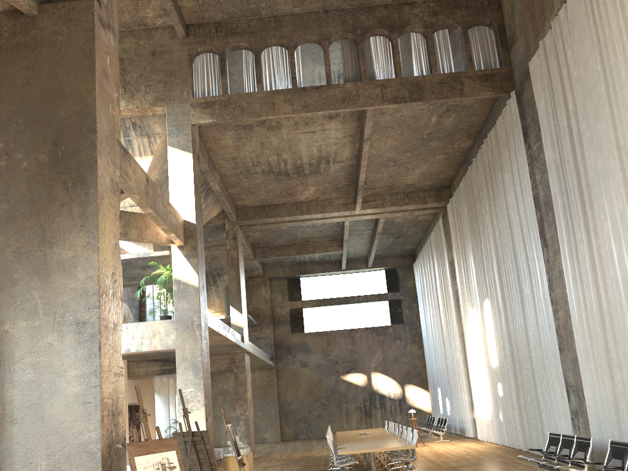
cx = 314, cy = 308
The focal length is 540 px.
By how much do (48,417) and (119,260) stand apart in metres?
1.87

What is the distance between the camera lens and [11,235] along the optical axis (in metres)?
5.66

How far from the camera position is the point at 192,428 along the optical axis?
12005 mm

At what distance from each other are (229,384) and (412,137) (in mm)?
17080

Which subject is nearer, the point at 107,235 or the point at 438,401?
the point at 107,235

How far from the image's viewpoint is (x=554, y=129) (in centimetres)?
1076

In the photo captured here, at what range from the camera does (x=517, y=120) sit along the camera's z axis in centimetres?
1273

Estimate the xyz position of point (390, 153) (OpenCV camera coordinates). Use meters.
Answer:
(2.42, -4.91, 17.10)

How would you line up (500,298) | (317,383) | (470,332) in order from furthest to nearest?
1. (317,383)
2. (470,332)
3. (500,298)

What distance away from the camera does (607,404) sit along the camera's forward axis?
382 inches

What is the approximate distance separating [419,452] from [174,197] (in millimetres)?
10494

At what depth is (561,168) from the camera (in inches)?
419

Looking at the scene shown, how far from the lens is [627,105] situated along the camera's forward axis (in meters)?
8.37

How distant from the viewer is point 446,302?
21.9 m

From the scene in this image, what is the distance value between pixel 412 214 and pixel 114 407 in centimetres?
1754

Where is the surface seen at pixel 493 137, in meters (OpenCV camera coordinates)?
(4.83, -4.60, 14.52)

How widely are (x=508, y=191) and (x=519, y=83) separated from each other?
101 inches

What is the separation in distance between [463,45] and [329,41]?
3356 mm

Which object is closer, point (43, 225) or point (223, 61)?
point (43, 225)

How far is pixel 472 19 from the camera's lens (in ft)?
44.3

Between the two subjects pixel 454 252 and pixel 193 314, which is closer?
pixel 193 314

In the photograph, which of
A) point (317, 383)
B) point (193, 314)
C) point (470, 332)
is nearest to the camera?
point (193, 314)

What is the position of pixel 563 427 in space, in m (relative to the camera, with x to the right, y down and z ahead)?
(5.45, 2.60, 11.76)
